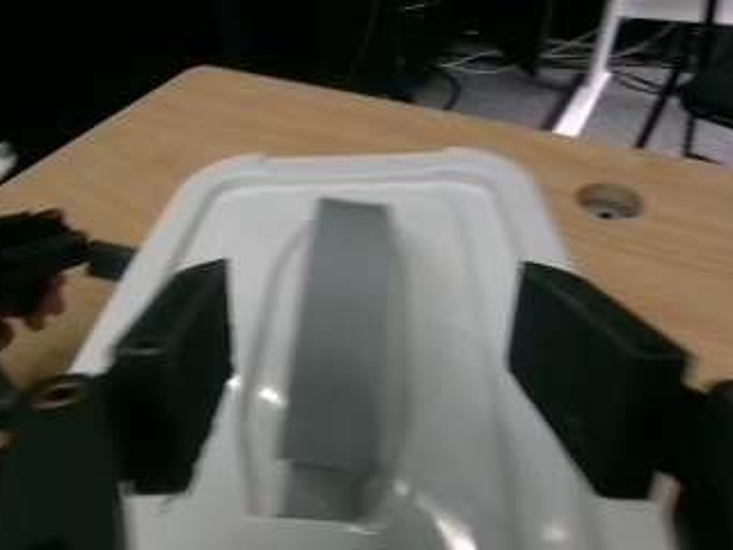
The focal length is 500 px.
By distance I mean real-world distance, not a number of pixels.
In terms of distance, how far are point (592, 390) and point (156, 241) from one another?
0.22 metres

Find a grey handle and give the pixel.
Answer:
[342,333]

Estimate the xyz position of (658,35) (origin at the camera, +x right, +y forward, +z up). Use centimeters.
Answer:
(109.0, 196.2, 90.0)

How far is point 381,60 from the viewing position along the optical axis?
1.57 meters

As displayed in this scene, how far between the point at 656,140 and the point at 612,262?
142.7 centimetres

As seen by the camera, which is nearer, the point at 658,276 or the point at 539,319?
the point at 539,319

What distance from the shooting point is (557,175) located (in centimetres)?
45.0

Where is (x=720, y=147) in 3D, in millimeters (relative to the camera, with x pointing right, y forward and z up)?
(989, 1485, 358)

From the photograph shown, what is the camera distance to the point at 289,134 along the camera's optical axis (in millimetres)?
529

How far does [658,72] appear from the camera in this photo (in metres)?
1.86

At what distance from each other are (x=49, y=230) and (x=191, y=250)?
0.11m

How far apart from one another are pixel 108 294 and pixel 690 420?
0.40 meters

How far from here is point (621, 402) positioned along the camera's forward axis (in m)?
0.07

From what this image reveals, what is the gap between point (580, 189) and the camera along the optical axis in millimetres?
435

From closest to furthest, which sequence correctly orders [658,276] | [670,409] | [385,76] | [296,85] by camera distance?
[670,409], [658,276], [296,85], [385,76]

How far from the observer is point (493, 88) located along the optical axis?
188.8 cm

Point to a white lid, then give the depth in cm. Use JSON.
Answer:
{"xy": [353, 182], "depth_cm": 26.1}

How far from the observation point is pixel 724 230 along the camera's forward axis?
39.0 centimetres

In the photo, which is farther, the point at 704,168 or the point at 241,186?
the point at 704,168
